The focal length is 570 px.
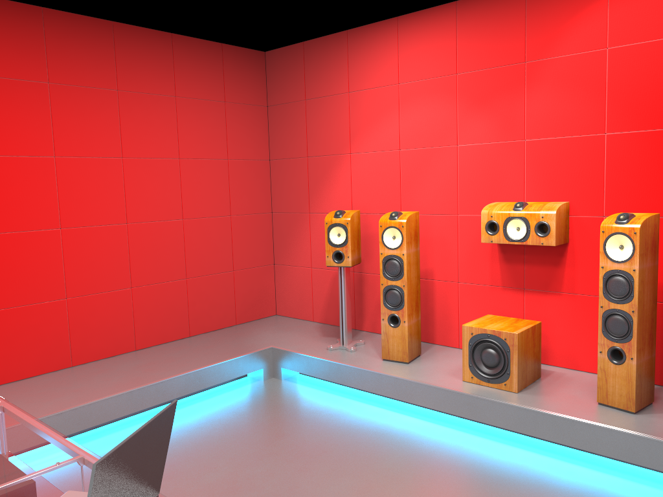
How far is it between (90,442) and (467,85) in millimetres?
3384

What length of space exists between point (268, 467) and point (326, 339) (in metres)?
1.68

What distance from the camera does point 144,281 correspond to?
14.9ft

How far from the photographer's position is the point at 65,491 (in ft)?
5.11

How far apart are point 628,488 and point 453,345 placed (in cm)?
169

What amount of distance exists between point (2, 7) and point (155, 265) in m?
2.04

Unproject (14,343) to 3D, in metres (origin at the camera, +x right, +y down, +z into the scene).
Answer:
(-2.12, 0.63, 3.84)

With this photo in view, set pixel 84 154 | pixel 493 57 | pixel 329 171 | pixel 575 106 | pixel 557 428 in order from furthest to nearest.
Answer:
pixel 329 171 > pixel 84 154 > pixel 493 57 > pixel 575 106 > pixel 557 428

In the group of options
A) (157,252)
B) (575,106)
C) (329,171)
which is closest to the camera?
(575,106)

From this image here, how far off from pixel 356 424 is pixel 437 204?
5.63ft

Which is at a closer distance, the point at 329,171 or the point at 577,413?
the point at 577,413

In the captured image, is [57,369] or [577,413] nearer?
[577,413]

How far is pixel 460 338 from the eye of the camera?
427 centimetres

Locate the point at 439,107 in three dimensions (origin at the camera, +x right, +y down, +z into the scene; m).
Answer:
(0.79, -1.03, 4.19)

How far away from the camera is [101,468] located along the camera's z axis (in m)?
1.13

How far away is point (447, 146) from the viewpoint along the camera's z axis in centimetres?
418

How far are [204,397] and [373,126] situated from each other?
96.5 inches

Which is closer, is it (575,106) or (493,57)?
(575,106)

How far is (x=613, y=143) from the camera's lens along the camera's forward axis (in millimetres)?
3437

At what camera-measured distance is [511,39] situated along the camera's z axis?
149 inches

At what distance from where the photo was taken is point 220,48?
4969 millimetres

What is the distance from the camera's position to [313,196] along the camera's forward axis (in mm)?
5124

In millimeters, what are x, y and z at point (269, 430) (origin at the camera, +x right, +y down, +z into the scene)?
(-382, 1125, 3544)
